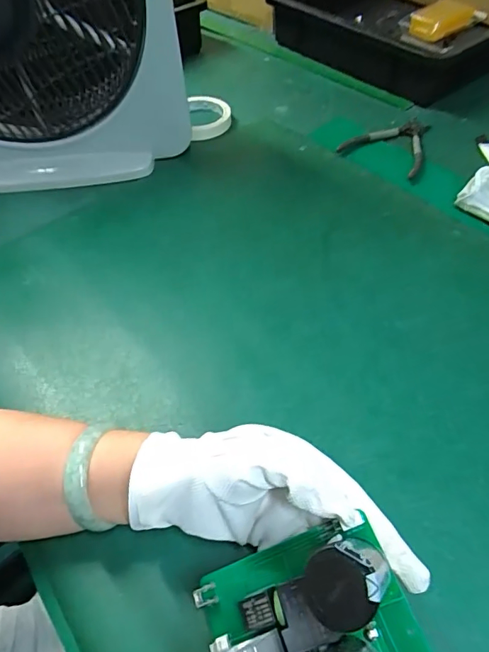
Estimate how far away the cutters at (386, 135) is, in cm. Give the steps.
Endpoints: (338, 145), (419, 174)
Physical size ≈ 11.6 cm
Size in pixels = √((419 − 338)² + (174 − 145)²) = 86 px
Focal length ≈ 460 px
Distance from the camera = focal length × physical size ÷ size in pixels = 460 × 11.6 ÷ 86 = 62.0 cm
